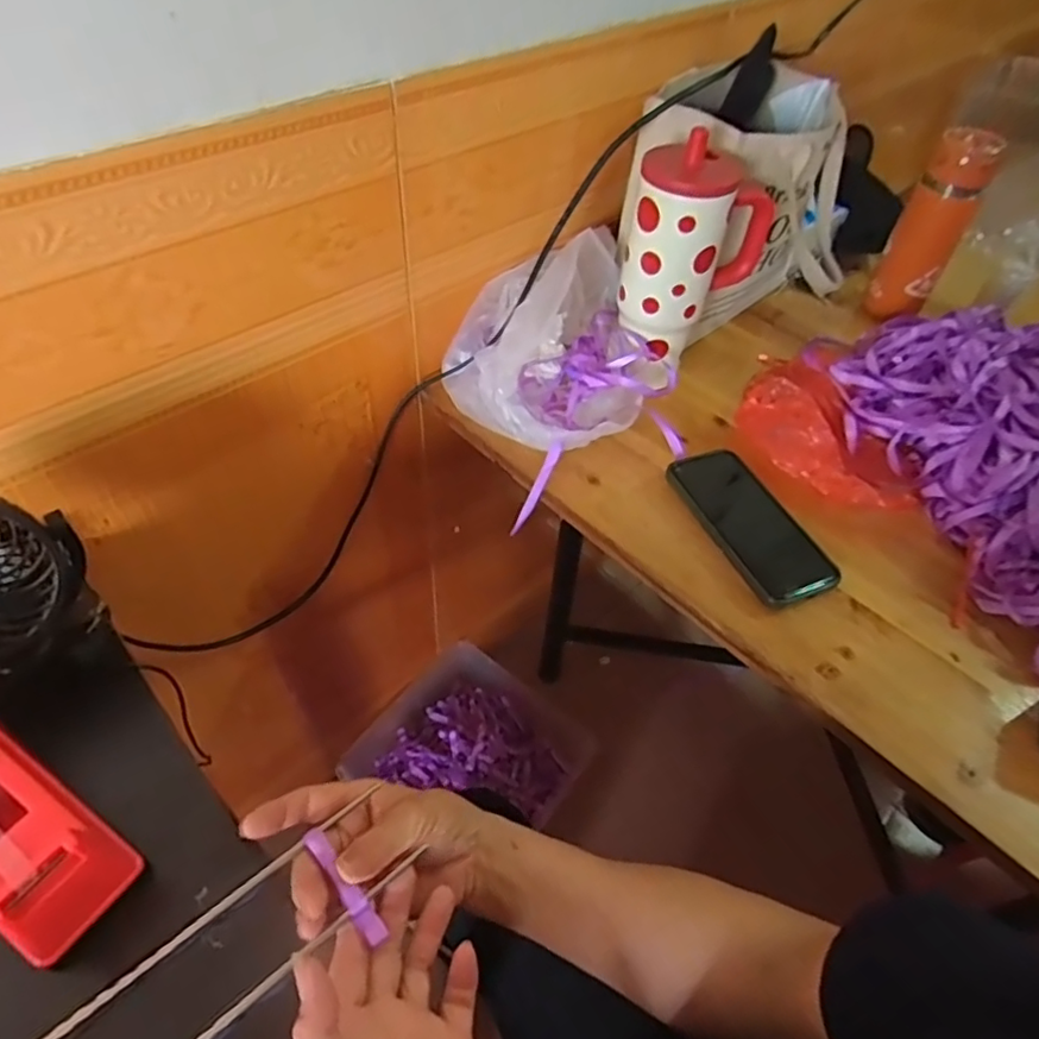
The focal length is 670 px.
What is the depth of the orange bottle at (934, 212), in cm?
76.4
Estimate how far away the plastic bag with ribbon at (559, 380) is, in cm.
66.5
